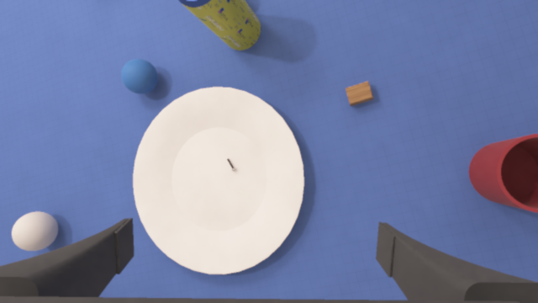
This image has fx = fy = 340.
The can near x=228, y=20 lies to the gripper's left.
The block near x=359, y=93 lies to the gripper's right.
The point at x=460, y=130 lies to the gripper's right.
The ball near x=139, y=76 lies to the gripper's left.
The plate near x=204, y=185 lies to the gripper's left.
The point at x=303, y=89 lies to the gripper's right.
